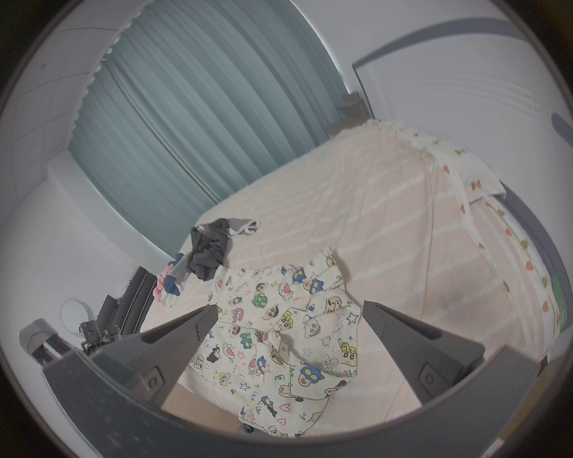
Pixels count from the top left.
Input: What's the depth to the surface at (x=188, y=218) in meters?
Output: 1.9
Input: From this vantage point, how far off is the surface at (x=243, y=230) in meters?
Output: 0.8
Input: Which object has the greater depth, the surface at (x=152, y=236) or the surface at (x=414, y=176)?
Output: surface at (x=152, y=236)
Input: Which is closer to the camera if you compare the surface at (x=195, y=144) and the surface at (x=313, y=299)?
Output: surface at (x=313, y=299)
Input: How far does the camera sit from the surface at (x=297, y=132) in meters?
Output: 1.3
